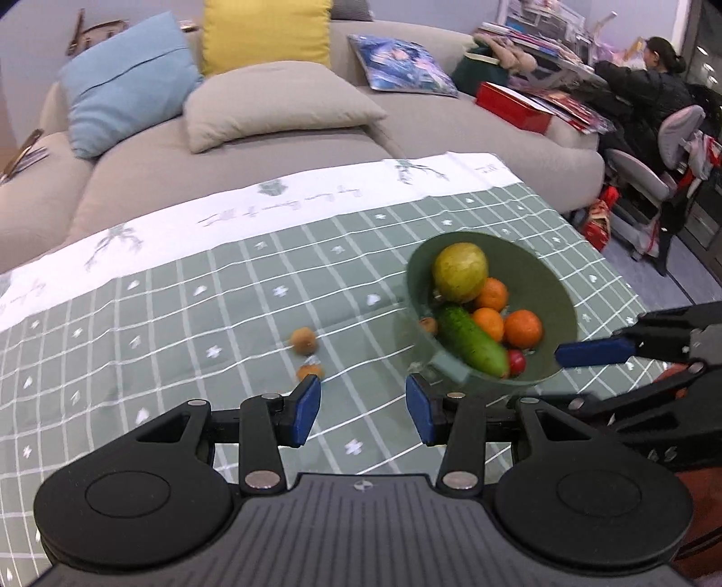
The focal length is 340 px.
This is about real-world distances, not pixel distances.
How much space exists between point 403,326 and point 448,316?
61mm

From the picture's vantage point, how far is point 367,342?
361 millimetres

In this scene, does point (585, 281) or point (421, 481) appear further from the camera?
point (585, 281)

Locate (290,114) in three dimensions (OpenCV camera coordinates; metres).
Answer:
(-0.154, -0.401, 0.635)

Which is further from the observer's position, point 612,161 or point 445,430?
point 612,161

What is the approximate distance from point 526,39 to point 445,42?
1.358 feet

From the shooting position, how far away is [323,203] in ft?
1.728

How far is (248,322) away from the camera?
0.361m

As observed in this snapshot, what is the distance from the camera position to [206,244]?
0.442m

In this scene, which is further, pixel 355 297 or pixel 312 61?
pixel 312 61

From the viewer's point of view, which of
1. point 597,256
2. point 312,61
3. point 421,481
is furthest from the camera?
point 312,61

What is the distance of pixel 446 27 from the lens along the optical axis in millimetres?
1208

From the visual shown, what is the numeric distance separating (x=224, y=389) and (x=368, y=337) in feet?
0.534

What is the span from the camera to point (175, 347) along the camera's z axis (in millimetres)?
329

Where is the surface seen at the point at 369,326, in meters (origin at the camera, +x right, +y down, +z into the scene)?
(0.008, 0.028, 0.375)

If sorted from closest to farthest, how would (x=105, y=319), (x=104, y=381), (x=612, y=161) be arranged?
(x=104, y=381) < (x=105, y=319) < (x=612, y=161)

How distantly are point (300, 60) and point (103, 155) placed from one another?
667 millimetres

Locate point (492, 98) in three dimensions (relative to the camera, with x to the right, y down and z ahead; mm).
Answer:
(454, -701, 949)

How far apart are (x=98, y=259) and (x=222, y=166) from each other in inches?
11.76

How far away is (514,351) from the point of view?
0.347 metres

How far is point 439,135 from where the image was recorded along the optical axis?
0.772 m

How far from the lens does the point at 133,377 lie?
296 mm

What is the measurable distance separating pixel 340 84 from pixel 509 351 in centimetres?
75.0
